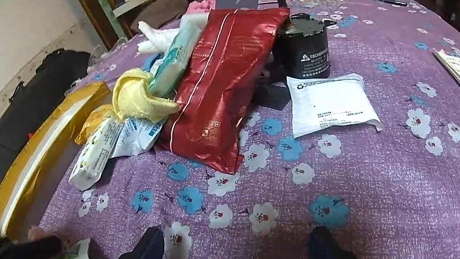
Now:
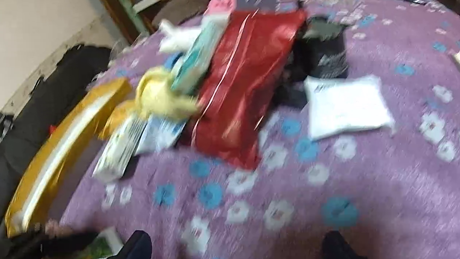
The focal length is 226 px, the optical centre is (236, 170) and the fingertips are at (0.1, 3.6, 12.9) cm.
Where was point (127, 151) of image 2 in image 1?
[103, 155]
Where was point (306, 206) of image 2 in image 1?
[292, 206]
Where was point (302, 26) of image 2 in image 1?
[283, 23]
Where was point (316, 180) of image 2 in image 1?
[301, 180]
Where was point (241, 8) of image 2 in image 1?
[221, 7]
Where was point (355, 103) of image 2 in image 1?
[338, 100]
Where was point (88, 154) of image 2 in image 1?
[64, 160]
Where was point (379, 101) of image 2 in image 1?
[363, 97]
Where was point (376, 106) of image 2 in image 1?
[360, 103]
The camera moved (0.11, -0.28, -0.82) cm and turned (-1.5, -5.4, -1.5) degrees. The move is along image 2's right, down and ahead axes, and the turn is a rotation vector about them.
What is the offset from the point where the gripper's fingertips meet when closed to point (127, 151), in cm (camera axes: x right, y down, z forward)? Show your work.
Same point in image 1: (103, 155)
Lens distortion: too large to triangulate
Depth by eye ≈ 20.6 cm
Right of the camera ≈ -10.8 cm
Down from the camera ≈ -1.9 cm
Offset = (right, down, depth) − fingertips = (-10.8, -1.9, 20.6) − (0.1, 3.6, 12.9) = (-10.9, -5.5, 7.7) cm
Is that point where the fingertips would close? no
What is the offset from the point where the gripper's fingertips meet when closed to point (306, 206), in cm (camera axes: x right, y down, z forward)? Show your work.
Same point in image 1: (292, 206)
Lens distortion: small
With the camera's turn undone = (292, 206) rotated by (1.5, 5.4, 1.5) degrees = (314, 203)
Shift in x = 314 − 306 = 8 px, too small to triangulate
Depth by eye ≈ 13.6 cm
Right of the camera ≈ 4.4 cm
Down from the camera ≈ 2.3 cm
Offset = (right, down, depth) − fingertips = (4.4, 2.3, 13.6) − (0.1, 3.6, 12.9) = (4.3, -1.3, 0.7) cm
Is that point where the fingertips would close? maybe
